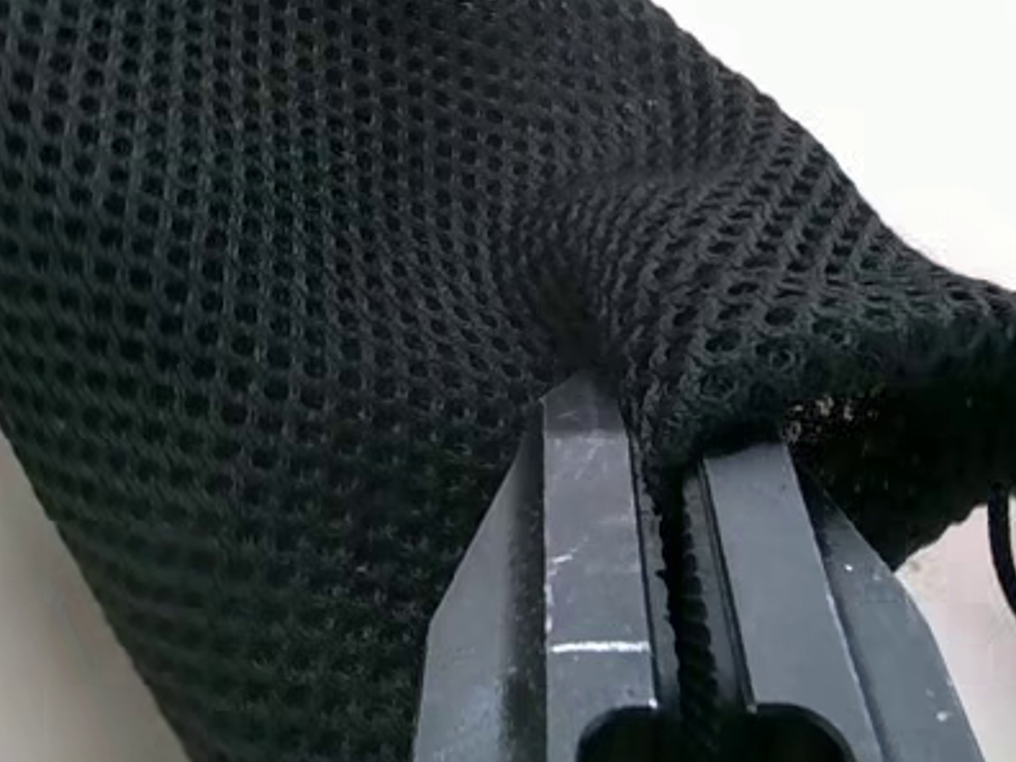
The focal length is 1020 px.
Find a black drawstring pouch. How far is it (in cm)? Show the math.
Pixel: (275, 147)
Edge pixels: (21, 462), (666, 18)
Span in the image = √((666 - 21)² + (462 - 18)²) = 783 px
Actual span ≈ 9.4 cm
Depth = focal length × actual span / span in the image = 1020 × 9.4 / 783 = 12.2 cm
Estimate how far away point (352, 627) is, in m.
0.091
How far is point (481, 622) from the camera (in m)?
0.062
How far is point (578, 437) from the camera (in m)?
0.074
